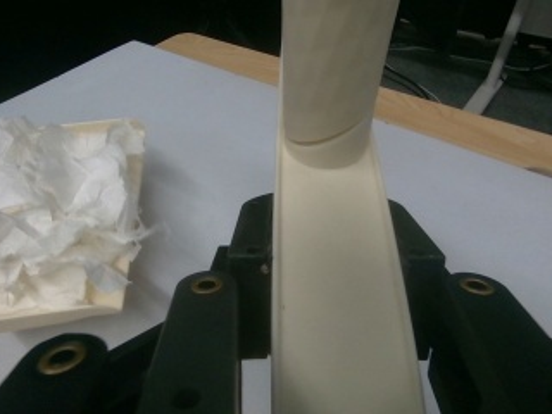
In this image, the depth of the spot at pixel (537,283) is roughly 0.247 m.
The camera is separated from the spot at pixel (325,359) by 0.066 m.
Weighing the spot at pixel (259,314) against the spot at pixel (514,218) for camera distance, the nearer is the spot at pixel (259,314).
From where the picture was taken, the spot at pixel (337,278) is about 0.076 m away.
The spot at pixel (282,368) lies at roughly 0.066 m from the camera.
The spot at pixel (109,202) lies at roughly 0.238 m from the camera.
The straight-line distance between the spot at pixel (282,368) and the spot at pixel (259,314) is 0.017 m.
